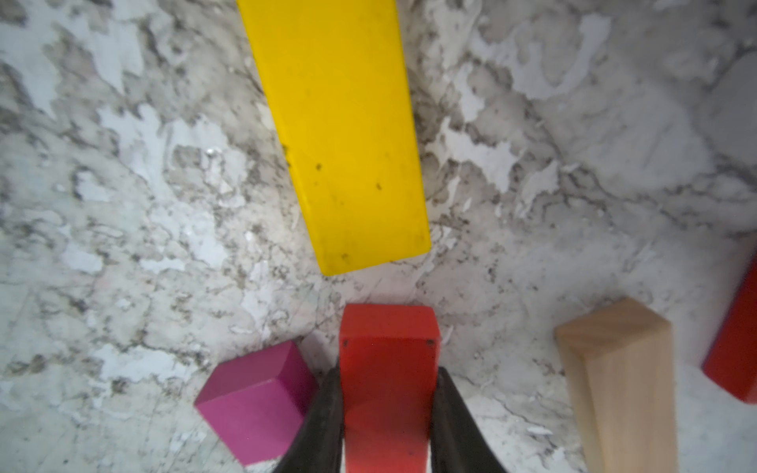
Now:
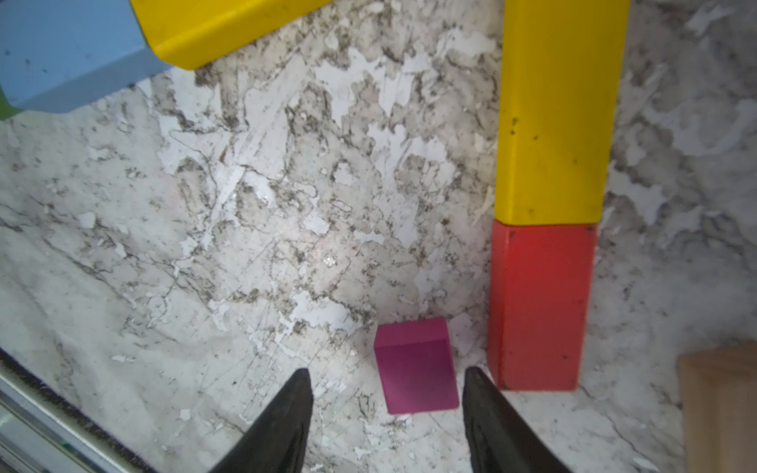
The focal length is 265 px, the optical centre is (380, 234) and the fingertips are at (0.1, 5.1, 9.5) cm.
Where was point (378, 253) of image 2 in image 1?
[183, 282]
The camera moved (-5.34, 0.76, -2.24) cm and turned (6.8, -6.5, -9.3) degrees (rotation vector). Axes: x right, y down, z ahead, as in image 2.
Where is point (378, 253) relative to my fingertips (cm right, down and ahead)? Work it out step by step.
Same point in image 1: (183, 282)
Lens distortion: small
Corrected for the turn = (183, 282) rotated by (-6.8, 6.5, 9.3) degrees = (216, 282)
Disparity in x = 216 - 378 = -162 px
Pixels from centre = 216 - 380 = -164 px
Depth = (focal length * move right - pixels from centre * move ahead) / disparity = (265 * (-5.34) - (-164) * (-2.24)) / (-162) = (-1415.1 - 367.36) / (-162) = -1782.46 / (-162) = 11.0 cm
Right of the camera = (x - centre x) * depth / focal length = (378 - 380) * 11.0 / 265 = -0.1 cm
Down from the camera = (y - centre y) * depth / focal length = (253 - 234) * 11.0 / 265 = 0.8 cm
Offset = (right, down, depth) - fingertips = (-0.1, 0.8, 11.0) - (0.1, 5.1, 9.5) = (-0.2, -4.3, 1.5) cm
If I closed now, would that point be between the fingertips? no
